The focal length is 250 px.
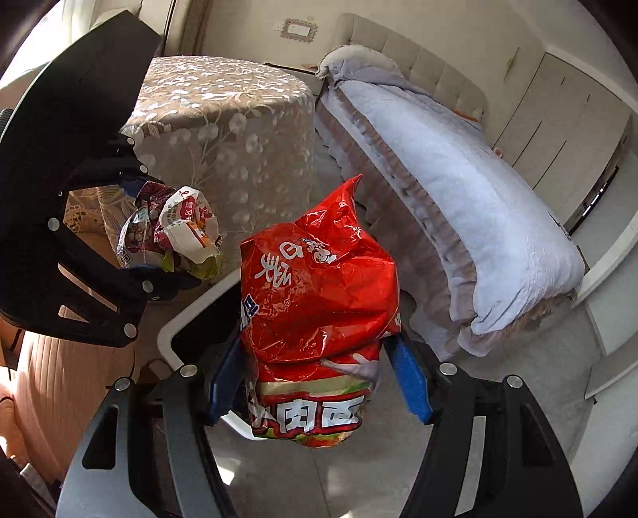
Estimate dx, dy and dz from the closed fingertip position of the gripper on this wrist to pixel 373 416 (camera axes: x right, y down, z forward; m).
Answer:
(0.147, 0.377, 0.423)

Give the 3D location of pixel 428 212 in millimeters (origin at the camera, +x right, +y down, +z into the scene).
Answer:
(329, -146, 676)

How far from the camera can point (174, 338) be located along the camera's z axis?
284 mm

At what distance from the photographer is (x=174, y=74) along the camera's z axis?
29.4 centimetres

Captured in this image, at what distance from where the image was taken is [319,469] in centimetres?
42.7

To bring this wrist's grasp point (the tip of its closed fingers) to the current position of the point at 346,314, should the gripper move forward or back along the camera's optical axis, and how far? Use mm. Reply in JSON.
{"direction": "back", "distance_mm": 44}

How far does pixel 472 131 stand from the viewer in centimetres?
176.1

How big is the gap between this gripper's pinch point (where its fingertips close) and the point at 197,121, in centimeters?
21.5

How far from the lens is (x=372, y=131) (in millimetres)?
970

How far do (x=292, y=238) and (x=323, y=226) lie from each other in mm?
16

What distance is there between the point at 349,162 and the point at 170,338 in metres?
1.15

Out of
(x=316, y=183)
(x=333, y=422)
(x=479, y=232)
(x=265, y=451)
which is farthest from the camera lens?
(x=316, y=183)

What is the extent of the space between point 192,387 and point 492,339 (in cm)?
58.9

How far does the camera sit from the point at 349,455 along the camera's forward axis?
1.529 feet

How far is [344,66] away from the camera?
1.23 m

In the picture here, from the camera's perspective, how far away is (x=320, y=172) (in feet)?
4.10

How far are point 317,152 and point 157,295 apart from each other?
57.00 inches

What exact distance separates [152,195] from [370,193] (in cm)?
97.9

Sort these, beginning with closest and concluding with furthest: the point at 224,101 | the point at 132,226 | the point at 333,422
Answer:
the point at 333,422, the point at 132,226, the point at 224,101

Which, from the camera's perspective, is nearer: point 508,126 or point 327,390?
point 327,390

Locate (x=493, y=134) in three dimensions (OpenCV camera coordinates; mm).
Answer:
(2285, -1659, 2281)

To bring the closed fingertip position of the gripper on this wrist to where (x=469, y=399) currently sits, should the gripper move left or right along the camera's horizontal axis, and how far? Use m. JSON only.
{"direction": "right", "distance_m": 0.044}

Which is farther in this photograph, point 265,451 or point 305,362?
point 265,451

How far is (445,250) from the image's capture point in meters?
0.61

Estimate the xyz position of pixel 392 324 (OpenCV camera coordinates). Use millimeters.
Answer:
(29, 24, 89)

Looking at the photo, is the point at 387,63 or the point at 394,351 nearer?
the point at 394,351

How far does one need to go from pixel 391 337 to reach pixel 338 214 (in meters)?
0.06
